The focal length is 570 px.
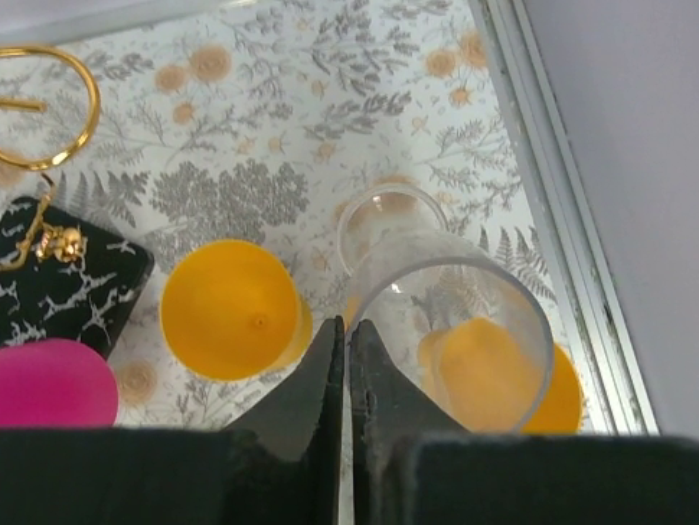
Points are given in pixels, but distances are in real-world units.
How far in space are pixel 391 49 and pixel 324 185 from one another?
0.149m

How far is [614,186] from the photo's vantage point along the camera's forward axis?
48.2cm

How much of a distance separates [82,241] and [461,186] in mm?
340

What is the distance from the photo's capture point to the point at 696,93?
0.360 meters

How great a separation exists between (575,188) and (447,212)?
127mm

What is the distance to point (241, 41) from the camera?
543 millimetres

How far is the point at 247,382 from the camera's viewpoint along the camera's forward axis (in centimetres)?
48.8

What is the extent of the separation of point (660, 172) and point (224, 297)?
1.078ft

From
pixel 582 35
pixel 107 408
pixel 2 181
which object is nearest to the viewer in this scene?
pixel 107 408

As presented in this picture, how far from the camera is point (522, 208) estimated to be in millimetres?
512

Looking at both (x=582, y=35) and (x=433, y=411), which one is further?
(x=582, y=35)

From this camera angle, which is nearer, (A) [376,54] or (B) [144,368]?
(B) [144,368]

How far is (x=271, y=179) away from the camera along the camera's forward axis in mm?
519

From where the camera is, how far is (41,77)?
1.769ft

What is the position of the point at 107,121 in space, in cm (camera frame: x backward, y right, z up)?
(-53.1, -22.9, 13.3)

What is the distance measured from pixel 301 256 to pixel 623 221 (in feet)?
0.921

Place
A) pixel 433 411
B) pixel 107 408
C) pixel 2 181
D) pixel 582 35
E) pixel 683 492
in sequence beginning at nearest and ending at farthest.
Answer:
pixel 683 492, pixel 433 411, pixel 107 408, pixel 582 35, pixel 2 181

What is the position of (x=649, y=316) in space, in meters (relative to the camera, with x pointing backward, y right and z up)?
(-0.473, 0.253, -0.046)

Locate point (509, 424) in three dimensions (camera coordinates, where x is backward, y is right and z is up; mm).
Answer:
(-139, 40, -40)

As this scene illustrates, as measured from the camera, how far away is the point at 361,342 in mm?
121

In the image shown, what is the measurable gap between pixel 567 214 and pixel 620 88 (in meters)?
0.121

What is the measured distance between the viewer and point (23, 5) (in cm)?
53.3

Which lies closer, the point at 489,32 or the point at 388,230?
the point at 388,230
